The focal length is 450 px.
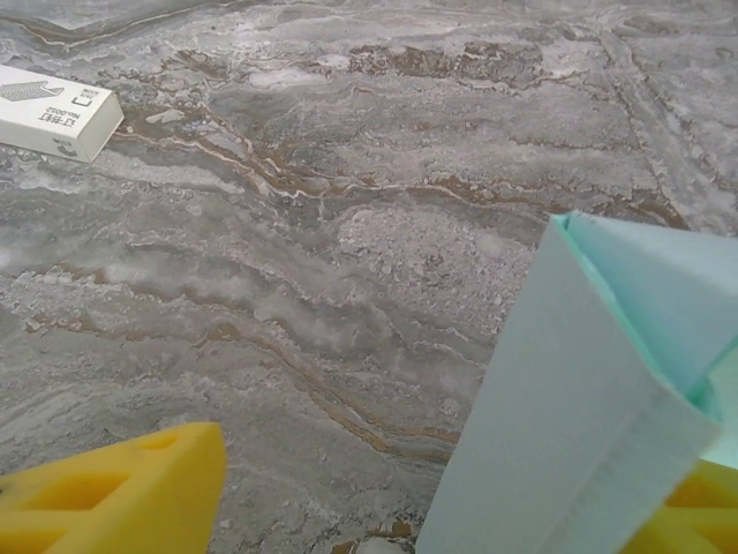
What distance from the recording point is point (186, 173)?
0.19 metres

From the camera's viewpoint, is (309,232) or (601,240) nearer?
(601,240)

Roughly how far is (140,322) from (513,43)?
0.858 feet

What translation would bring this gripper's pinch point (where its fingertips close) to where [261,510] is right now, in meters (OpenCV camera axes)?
(-0.035, 0.034, 0.040)

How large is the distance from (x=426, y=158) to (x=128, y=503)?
187 mm

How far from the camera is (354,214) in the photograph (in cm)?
19.3

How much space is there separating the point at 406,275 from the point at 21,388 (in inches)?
5.32

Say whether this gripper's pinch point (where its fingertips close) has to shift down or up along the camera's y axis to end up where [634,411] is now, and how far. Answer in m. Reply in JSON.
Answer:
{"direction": "up", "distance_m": 0.021}

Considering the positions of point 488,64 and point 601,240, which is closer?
point 601,240

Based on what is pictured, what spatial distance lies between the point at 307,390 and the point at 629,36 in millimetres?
315

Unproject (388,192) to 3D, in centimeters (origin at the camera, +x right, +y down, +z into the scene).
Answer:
(0.6, -3.8, 20.2)

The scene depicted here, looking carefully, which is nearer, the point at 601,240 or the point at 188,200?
the point at 601,240

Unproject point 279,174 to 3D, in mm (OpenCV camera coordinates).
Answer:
(-42, -45, 199)

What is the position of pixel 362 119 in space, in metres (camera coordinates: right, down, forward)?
(-0.006, -0.079, 0.225)

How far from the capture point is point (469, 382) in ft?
0.53

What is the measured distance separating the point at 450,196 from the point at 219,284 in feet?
0.35

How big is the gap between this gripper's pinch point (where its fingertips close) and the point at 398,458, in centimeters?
5.7

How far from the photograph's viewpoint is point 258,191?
19.3cm

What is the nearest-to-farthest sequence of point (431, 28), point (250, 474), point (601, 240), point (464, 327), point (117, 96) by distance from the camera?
1. point (601, 240)
2. point (250, 474)
3. point (464, 327)
4. point (117, 96)
5. point (431, 28)

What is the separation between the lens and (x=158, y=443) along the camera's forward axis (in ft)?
0.26

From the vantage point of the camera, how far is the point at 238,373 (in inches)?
6.00

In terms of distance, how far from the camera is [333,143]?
213mm

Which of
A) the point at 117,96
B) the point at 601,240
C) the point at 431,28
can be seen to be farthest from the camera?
the point at 431,28

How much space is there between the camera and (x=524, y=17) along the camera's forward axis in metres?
0.29

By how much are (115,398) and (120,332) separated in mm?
23

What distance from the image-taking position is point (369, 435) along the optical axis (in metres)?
0.15

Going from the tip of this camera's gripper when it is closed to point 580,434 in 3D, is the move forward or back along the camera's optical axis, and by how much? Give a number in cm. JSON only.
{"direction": "back", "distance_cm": 3.9}
